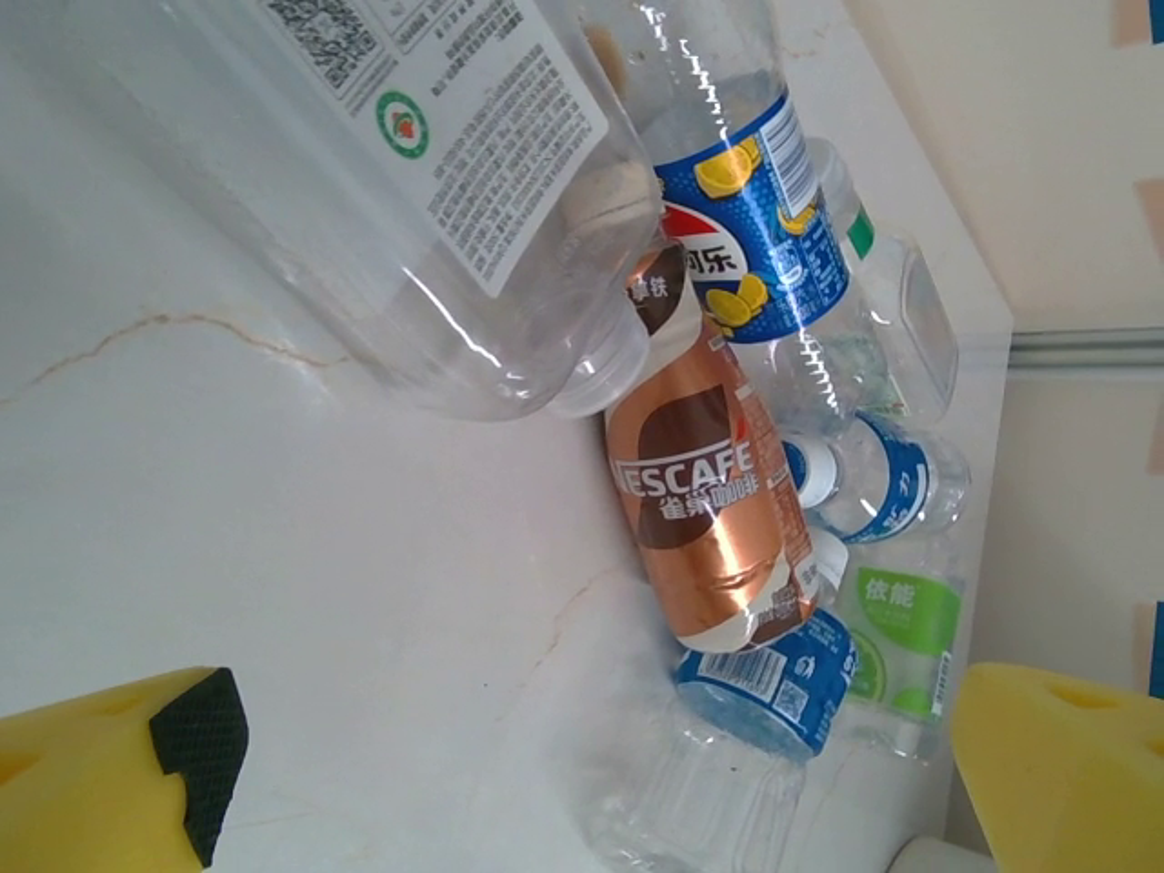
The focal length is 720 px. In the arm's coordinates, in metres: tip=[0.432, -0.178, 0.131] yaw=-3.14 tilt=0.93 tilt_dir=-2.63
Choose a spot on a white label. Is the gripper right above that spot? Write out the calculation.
White label: at (462, 91)
Going straight down, the gripper lands at: (235, 576)
Offset right in the picture ≈ 0.026 m
Offset up in the picture ≈ 0.104 m
Picture right, in the arm's axes = (cos(yaw), sin(yaw)) = (cos(-3.14), sin(-3.14)) = (-1.000, -0.002)
Picture up, in the arm's axes = (-sin(yaw), cos(yaw)) = (0.002, -1.000)
Move = offset right × picture right + offset up × picture up = 0.026 × (-1.000, -0.002) + 0.104 × (0.002, -1.000) = (-0.026, -0.104) m
New position = tip + move = (0.432, -0.178) + (-0.026, -0.104) = (0.406, -0.282) m
Length of the move = √((-0.026)² + (-0.104)²) = 0.107 m
Lined up (within 0.02 m)? 0.107 ≥ 0.02, so no
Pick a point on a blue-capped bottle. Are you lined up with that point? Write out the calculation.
Blue-capped bottle: at (701, 82)
Going straight down, the gripper lands at: (235, 576)
Offset right in the picture ≈ 0.121 m
Offset up in the picture ≈ 0.137 m
Picture right, in the arm's axes = (cos(yaw), sin(yaw)) = (cos(-3.14), sin(-3.14)) = (-1.000, -0.002)
Picture up, in the arm's axes = (-sin(yaw), cos(yaw)) = (0.002, -1.000)
Move = offset right × picture right + offset up × picture up = 0.121 × (-1.000, -0.002) + 0.137 × (0.002, -1.000) = (-0.121, -0.137) m
New position = tip + move = (0.432, -0.178) + (-0.121, -0.137) = (0.311, -0.315) m
Length of the move = √((-0.121)² + (-0.137)²) = 0.183 m
Lined up (within 0.02 m)? 0.183 ≥ 0.02, so no
